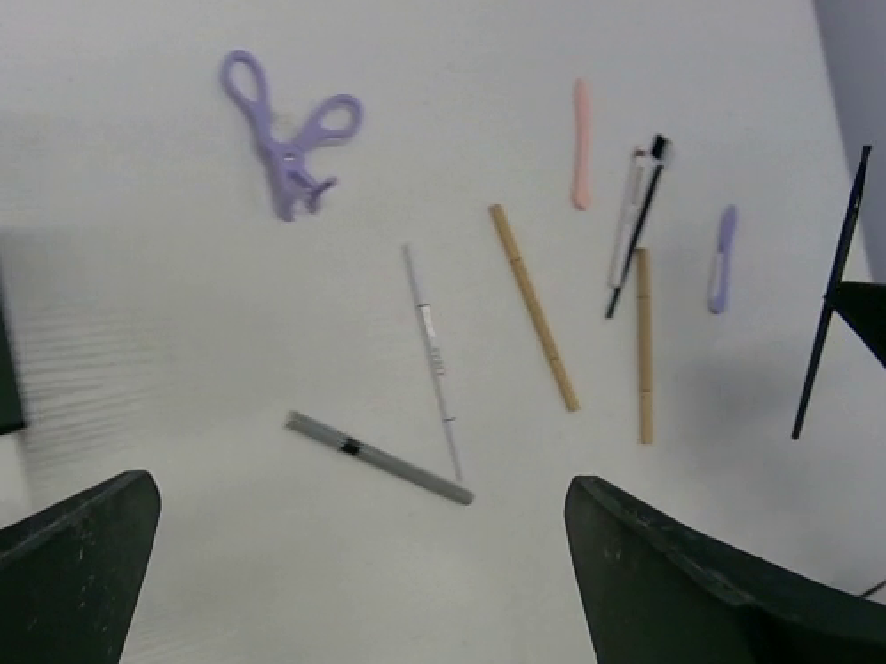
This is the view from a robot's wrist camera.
Are the gripper fingertips closer than 20 in to the grey pencil? Return a boolean.
true
